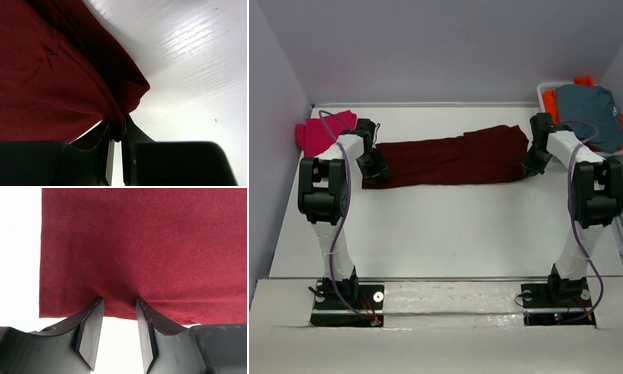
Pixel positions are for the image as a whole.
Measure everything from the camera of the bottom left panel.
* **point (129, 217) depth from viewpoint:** 11cm.
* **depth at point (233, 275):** 14cm.
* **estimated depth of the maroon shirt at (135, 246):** 12cm.
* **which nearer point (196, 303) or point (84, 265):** Point (84, 265).
